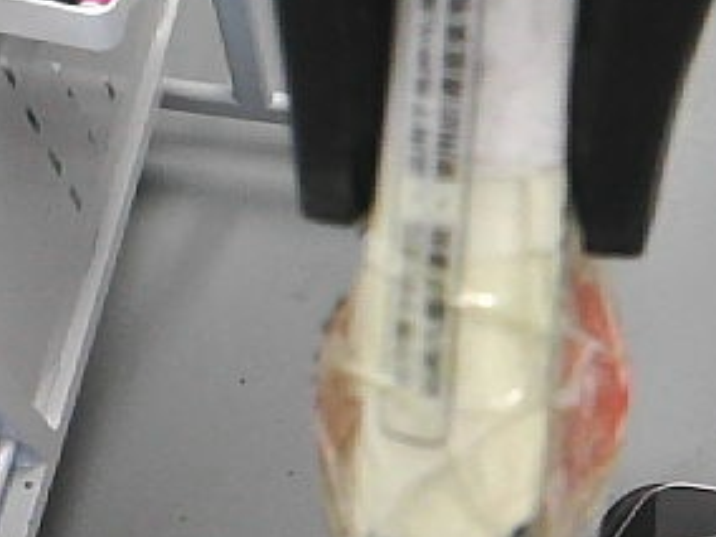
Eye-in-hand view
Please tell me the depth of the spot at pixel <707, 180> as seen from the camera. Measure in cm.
Looks like 123.6 cm.

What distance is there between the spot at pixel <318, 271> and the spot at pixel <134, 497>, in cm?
The distance is about 27.3 cm.

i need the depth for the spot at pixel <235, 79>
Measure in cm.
Its depth is about 115.6 cm.

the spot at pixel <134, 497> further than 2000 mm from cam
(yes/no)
No.

